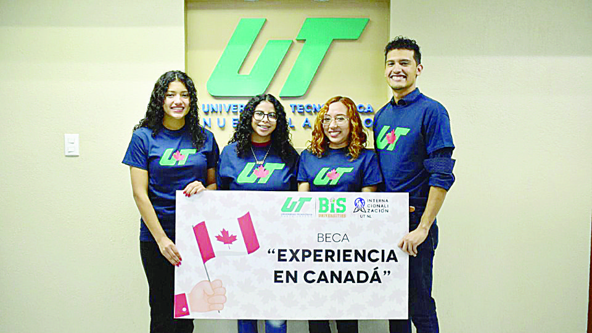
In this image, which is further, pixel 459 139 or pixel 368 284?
pixel 459 139

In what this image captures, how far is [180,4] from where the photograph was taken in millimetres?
2699

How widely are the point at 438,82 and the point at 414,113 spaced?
2.24 feet

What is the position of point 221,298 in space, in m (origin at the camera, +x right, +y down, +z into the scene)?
(-0.32, 0.58, 2.14)

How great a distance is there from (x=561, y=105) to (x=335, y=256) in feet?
5.17

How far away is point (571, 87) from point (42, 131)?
9.65 feet

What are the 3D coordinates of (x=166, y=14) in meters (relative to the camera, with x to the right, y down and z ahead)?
(-0.71, -0.84, 2.70)

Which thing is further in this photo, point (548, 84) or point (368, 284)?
point (548, 84)

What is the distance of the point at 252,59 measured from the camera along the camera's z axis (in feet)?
9.16

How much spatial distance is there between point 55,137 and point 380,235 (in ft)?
6.20

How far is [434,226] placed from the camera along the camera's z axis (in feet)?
7.10

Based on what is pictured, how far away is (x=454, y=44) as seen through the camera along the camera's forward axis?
268 cm

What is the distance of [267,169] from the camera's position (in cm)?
224

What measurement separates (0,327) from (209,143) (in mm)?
1709

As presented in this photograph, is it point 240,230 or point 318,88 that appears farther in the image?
point 318,88

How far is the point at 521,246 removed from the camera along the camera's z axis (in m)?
2.73

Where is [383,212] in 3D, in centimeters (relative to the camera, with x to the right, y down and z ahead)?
(38, 20, 210)

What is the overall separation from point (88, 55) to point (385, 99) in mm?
1683

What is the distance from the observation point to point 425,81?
2684mm

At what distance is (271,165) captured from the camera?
2.25 metres

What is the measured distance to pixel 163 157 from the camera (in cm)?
215
